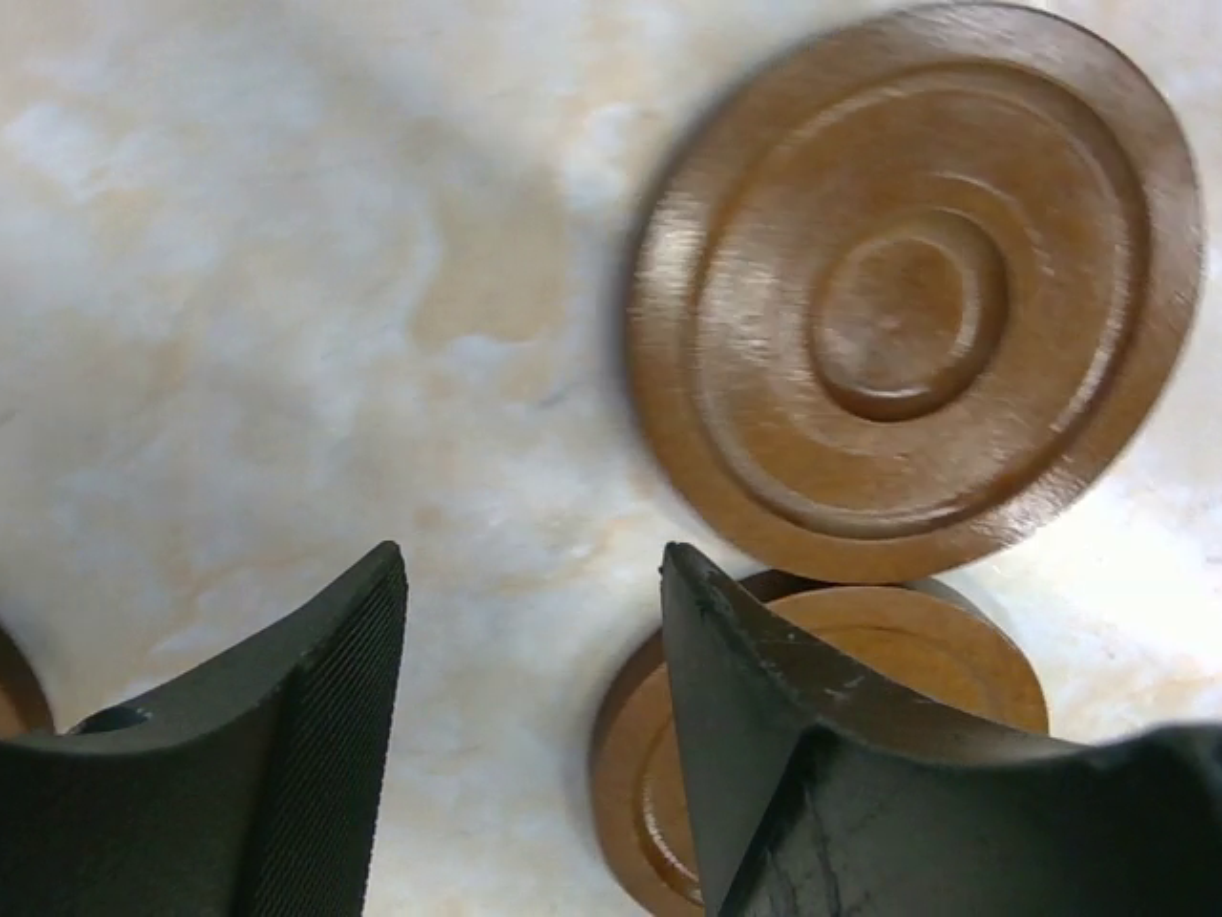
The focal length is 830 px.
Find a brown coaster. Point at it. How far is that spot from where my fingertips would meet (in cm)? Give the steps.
Where the fingertips would meet: at (533, 566), depth ≈ 14.9 cm
Brown coaster: at (909, 310), depth ≈ 16.0 cm
Forward = object depth - fingertip depth = 16.0 - 14.9 = 1.1 cm
Right of the fingertips ≈ 7.3 cm
Down from the fingertips ≈ -4.8 cm
Total distance = sqrt(forward^2 + right^2 + down^2) = sqrt(1.1^2 + 7.3^2 + (-4.8)^2) = 8.8 cm
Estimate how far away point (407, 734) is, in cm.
19.5
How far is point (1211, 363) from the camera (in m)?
0.172
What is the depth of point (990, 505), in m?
0.173
